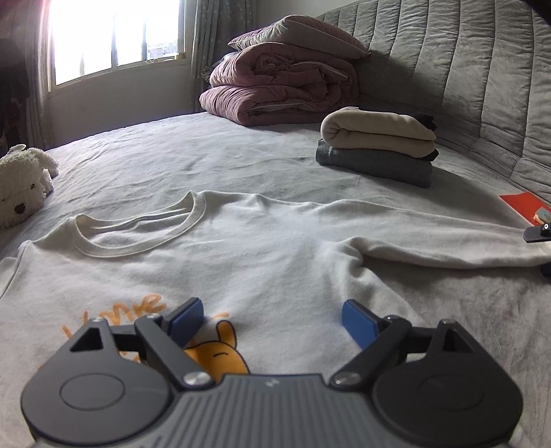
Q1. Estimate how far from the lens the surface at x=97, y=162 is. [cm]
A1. 48.9cm.

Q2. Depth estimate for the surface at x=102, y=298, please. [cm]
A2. 14.7cm.

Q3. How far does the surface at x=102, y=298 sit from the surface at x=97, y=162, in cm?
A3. 50.8cm.

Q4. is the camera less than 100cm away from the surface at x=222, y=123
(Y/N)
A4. Y.

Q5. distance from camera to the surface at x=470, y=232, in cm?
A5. 22.9cm.

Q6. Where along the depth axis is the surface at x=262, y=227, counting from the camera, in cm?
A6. 21.8cm.

